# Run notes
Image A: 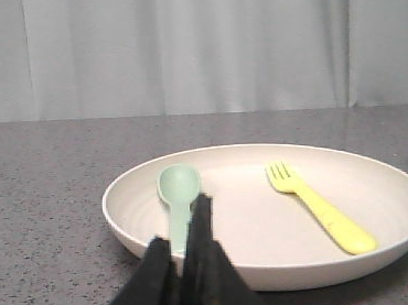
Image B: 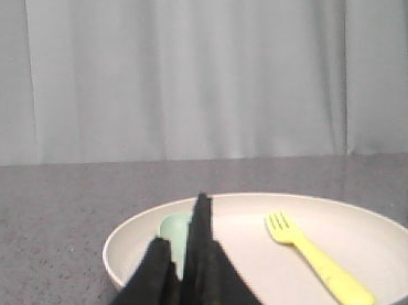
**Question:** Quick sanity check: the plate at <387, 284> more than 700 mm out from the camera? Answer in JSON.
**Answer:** {"result": false}

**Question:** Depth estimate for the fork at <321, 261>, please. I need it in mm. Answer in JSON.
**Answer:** {"result_mm": 396}

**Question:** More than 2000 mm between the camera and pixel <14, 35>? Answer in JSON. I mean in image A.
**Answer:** {"result": false}

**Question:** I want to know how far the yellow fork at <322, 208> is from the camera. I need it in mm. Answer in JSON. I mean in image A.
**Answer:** {"result_mm": 399}

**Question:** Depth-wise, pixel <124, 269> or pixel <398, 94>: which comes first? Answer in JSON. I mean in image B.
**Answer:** {"result": "pixel <124, 269>"}

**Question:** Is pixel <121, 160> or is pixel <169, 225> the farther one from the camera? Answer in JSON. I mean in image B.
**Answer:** {"result": "pixel <121, 160>"}

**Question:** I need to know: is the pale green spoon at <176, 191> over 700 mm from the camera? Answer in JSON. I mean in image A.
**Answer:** {"result": false}

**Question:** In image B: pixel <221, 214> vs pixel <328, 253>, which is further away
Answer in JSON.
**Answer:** {"result": "pixel <221, 214>"}

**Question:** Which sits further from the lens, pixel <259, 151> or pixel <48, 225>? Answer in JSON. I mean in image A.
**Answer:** {"result": "pixel <259, 151>"}

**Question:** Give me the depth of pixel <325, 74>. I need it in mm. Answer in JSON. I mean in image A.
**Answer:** {"result_mm": 753}

